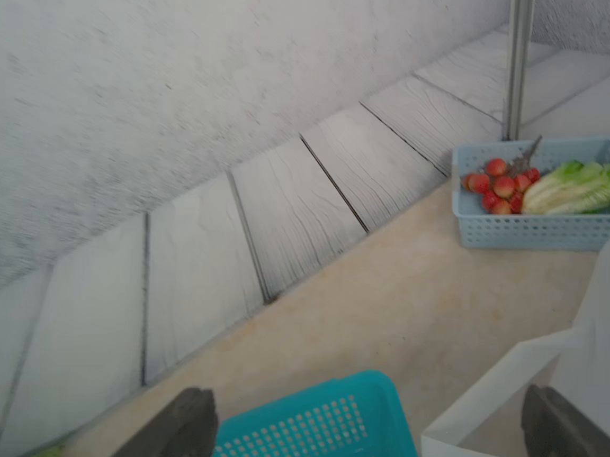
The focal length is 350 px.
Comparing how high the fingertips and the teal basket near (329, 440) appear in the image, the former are higher.
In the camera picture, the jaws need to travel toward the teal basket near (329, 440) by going down.
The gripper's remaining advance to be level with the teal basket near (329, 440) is 18.9 cm.
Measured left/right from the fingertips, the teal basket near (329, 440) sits 3.0 cm left.
